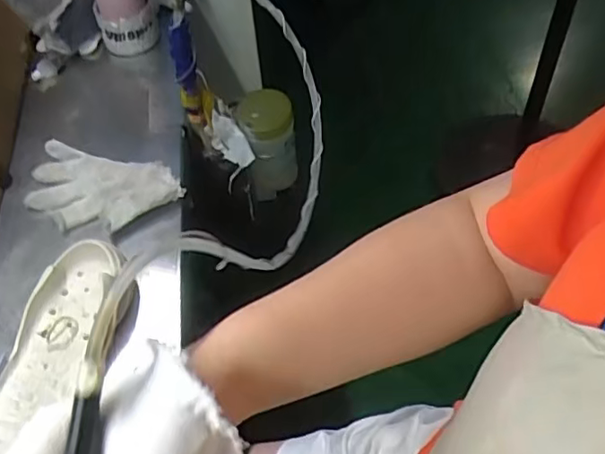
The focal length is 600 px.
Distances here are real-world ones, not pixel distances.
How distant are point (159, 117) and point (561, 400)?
643 millimetres

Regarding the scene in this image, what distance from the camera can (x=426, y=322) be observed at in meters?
0.337

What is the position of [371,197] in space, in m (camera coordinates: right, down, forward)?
(0.180, -0.076, 1.588)

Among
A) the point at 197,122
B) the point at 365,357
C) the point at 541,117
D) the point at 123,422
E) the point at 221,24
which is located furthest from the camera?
the point at 541,117

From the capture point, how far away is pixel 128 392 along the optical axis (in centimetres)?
25.2

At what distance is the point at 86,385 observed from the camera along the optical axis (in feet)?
0.756

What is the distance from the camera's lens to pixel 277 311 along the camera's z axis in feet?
0.988

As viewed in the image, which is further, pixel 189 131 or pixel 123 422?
pixel 189 131

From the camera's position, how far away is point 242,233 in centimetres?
94.6

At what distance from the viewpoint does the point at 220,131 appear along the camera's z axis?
0.839m

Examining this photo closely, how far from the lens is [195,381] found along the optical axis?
0.248 metres

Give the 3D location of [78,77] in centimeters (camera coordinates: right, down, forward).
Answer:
(-32.4, -21.6, 86.3)

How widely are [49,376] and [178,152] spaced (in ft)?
1.123

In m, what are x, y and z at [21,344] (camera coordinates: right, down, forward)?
(-0.261, 0.109, 0.552)

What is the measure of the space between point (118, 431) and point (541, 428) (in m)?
0.163

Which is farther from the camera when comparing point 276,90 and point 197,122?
point 276,90

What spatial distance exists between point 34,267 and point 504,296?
0.511 metres

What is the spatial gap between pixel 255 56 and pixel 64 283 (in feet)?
2.378

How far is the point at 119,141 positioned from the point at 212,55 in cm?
47.9

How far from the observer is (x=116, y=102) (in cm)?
84.4

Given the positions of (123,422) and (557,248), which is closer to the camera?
(123,422)

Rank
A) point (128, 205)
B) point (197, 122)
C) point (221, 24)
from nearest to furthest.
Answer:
point (128, 205)
point (197, 122)
point (221, 24)

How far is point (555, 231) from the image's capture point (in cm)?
28.7
